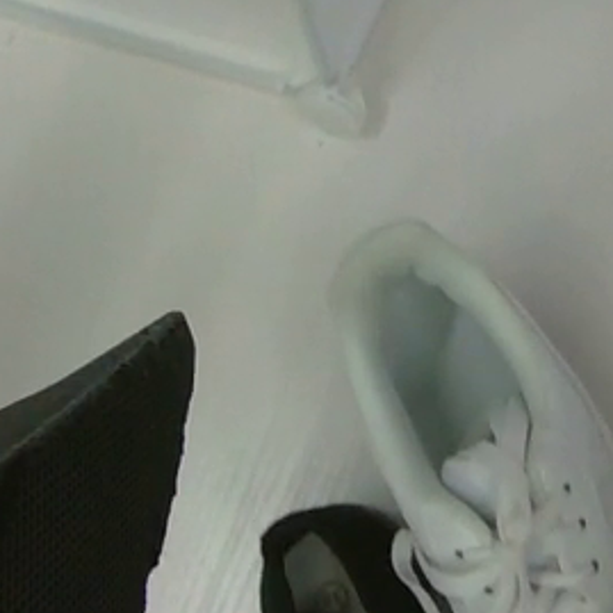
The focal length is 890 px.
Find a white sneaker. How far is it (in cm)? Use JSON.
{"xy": [529, 552], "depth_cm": 27.4}
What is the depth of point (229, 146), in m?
0.457
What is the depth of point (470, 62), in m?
0.458
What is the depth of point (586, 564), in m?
0.281
